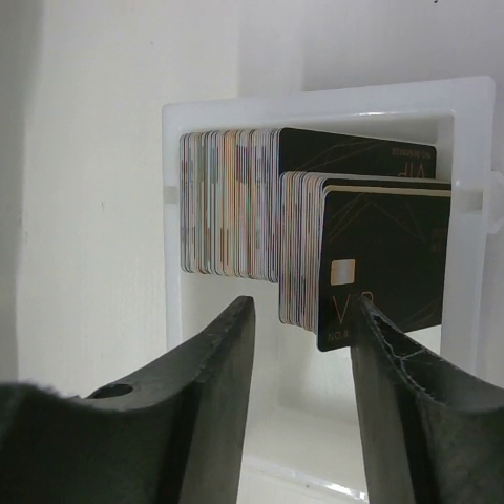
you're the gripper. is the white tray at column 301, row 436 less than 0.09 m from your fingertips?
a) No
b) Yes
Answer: a) No
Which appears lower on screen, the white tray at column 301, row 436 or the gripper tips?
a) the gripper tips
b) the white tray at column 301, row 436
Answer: b) the white tray at column 301, row 436
